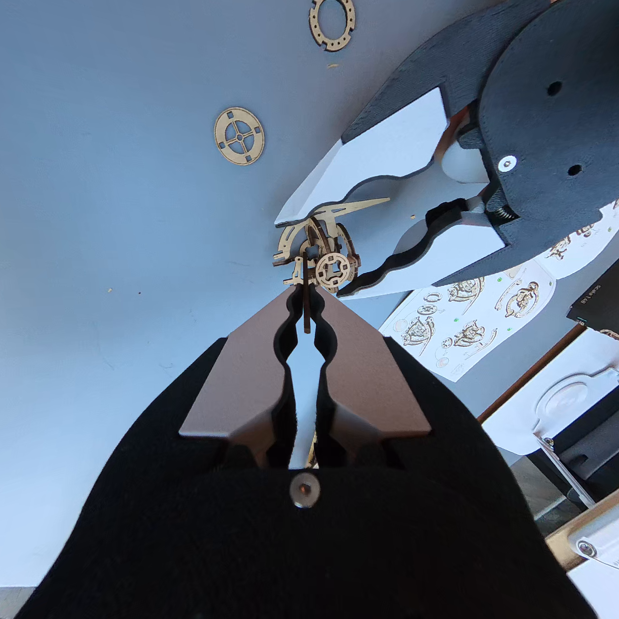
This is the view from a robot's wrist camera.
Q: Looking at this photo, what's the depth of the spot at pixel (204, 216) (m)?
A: 0.177 m, roughly.
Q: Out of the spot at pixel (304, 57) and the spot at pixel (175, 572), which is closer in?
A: That would be the spot at pixel (175, 572).
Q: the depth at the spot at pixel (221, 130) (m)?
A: Around 0.156 m.
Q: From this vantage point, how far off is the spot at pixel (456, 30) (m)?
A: 0.086 m.
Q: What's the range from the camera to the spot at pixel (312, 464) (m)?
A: The spot at pixel (312, 464) sits about 0.287 m away.
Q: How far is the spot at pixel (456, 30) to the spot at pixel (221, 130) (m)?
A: It's about 0.124 m.
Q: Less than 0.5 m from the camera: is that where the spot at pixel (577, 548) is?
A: Yes
